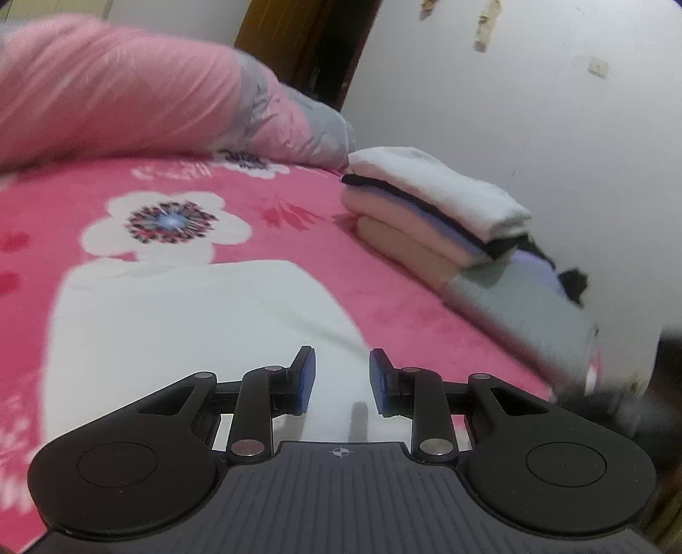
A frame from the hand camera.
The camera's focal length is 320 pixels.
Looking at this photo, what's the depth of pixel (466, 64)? 1.219 m.
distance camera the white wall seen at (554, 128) 1.000 m.
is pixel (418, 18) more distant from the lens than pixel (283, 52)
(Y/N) N.
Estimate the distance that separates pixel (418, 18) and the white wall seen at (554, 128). 1.036 m.
